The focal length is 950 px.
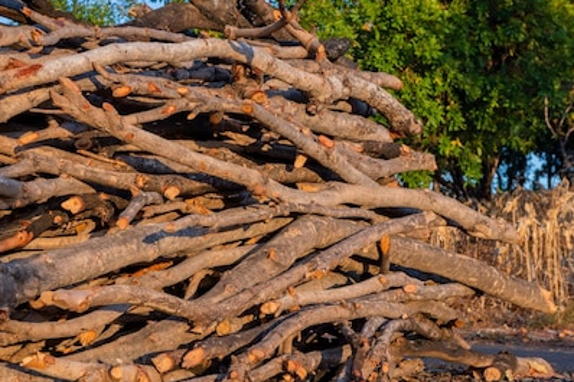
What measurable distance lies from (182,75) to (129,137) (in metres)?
0.91

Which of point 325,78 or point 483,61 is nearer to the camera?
point 325,78

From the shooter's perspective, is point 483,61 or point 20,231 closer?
point 20,231

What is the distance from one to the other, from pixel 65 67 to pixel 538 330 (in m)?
8.37

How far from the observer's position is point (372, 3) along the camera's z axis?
16351 millimetres

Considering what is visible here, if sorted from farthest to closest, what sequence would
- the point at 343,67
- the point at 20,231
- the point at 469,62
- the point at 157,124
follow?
the point at 469,62 → the point at 343,67 → the point at 157,124 → the point at 20,231

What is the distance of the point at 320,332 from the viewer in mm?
4351

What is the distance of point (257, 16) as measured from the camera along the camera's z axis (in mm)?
4722

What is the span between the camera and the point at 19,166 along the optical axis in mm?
3319

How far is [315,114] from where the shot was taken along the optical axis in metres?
4.41

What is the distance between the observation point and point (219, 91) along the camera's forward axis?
3.96 metres

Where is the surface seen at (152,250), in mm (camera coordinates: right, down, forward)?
(-500, 219, 3514)

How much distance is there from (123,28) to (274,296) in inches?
53.4

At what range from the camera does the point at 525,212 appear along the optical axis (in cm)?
1407

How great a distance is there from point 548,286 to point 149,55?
30.5 ft

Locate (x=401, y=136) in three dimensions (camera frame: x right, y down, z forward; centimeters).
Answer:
(63, -30, 524)

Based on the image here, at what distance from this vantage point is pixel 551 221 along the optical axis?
12.3 m

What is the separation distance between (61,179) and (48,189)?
0.38ft

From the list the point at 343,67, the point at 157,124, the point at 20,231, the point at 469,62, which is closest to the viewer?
the point at 20,231

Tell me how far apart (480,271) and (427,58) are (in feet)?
37.2

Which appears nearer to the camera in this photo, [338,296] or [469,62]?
[338,296]

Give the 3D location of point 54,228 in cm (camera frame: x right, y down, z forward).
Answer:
(-89, 14, 362)

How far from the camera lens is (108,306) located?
345 centimetres
